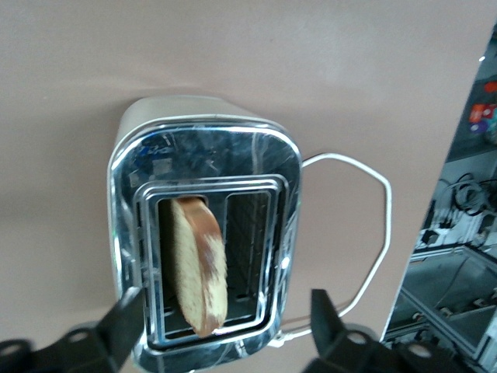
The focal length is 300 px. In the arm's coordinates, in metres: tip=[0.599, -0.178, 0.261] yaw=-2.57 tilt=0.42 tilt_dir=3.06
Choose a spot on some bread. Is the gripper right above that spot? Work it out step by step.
Bread: at (197, 256)
Where the gripper would land: (211, 254)
Offset right in the image ≈ -0.009 m
Offset up in the image ≈ -0.003 m
Image right, in the arm's axes = (cos(yaw), sin(yaw)) = (cos(-2.57), sin(-2.57)) = (-0.841, -0.541)
Image up, in the arm's axes = (-sin(yaw), cos(yaw)) = (0.541, -0.841)
Move = offset right × image right + offset up × image up = -0.009 × (-0.841, -0.541) + (-0.003) × (0.541, -0.841) = (0.006, 0.007) m
Target = tip + move = (0.599, -0.178) + (0.006, 0.007) = (0.605, -0.171) m
Distance to move = √(0.006² + 0.007²) = 0.009 m
Lined up (within 0.02 m)? 0.009 < 0.02, so yes
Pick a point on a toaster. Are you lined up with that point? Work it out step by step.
Toaster: at (204, 148)
Where the gripper would land: (211, 254)
Offset right in the image ≈ 0.007 m (as if seen from straight overhead; perspective puts the point's pixel left of the landing spot)
Offset up in the image ≈ 0.064 m
Image right, in the arm's axes = (cos(yaw), sin(yaw)) = (cos(-2.57), sin(-2.57)) = (-0.841, -0.541)
Image up, in the arm's axes = (-sin(yaw), cos(yaw)) = (0.541, -0.841)
Move = offset right × image right + offset up × image up = 0.007 × (-0.841, -0.541) + 0.064 × (0.541, -0.841) = (0.029, -0.058) m
Target = tip + move = (0.599, -0.178) + (0.029, -0.058) = (0.628, -0.236) m
Distance to move = √(0.029² + (-0.058)²) = 0.065 m
Lined up (within 0.02 m)? 0.065 ≥ 0.02, so no
